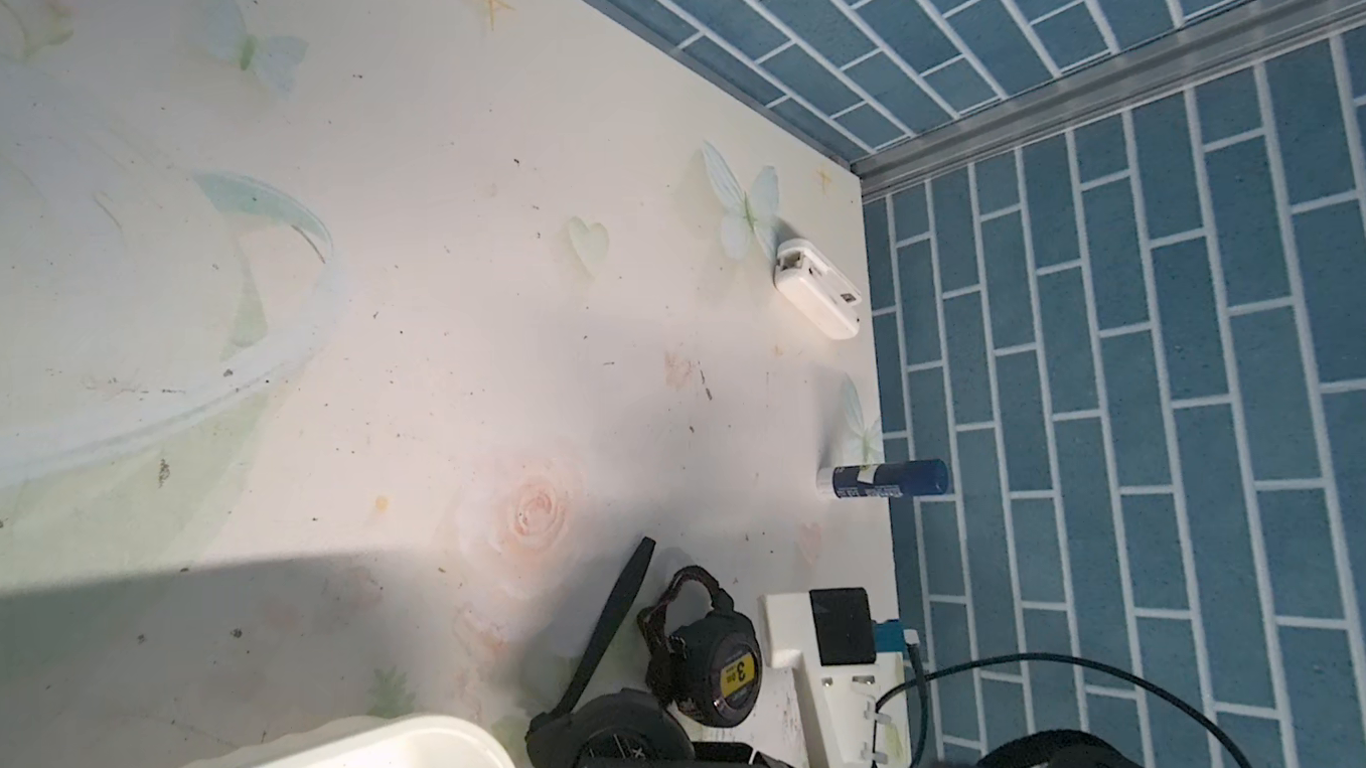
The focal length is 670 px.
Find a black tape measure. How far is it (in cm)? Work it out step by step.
Position in the image: (705, 660)
Endpoints: (652, 605), (753, 706)
Size in pixels = sqrt((753 - 652)**2 + (706 - 605)**2) = 143 px
Physical size ~ 8.1 cm
Distance from the camera = focal length * physical size / size in pixels = 670 * 8.1 / 143 = 38.0 cm
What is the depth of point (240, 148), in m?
0.28
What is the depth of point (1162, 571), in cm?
54.0
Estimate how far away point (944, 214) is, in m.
0.67
